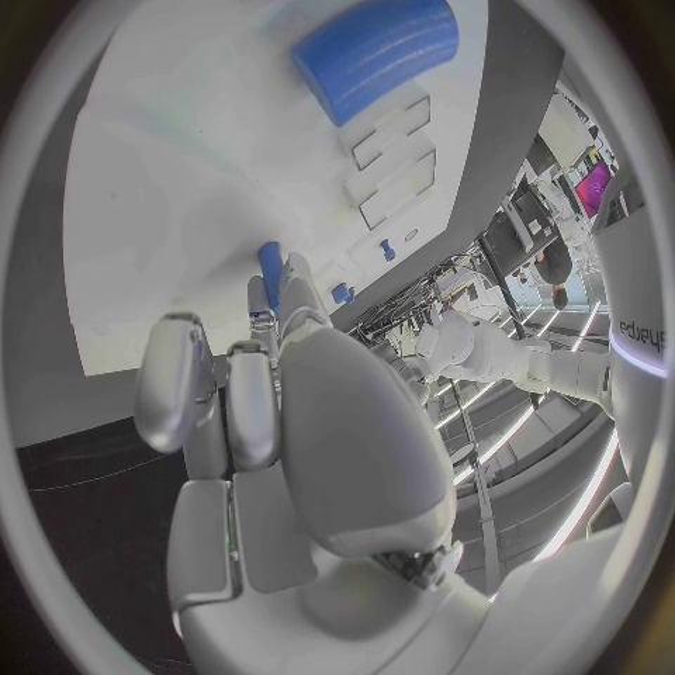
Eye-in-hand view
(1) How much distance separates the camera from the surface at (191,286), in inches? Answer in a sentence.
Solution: The surface at (191,286) is at a depth of 4.9in.
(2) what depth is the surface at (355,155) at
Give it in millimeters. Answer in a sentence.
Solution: Looking through the camera, the surface at (355,155) is about 98mm away.
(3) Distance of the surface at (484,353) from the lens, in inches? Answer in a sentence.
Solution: The surface at (484,353) appears at a camera distance of 12.4in.
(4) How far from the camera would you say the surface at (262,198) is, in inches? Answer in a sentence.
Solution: In camera coordinates, the surface at (262,198) has a depth of 4.0in.
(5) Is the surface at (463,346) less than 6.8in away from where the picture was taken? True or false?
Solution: False.
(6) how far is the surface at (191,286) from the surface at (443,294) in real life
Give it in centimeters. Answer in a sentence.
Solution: The surface at (191,286) lies at a distance from the surface at (443,294) of about 101.7cm.
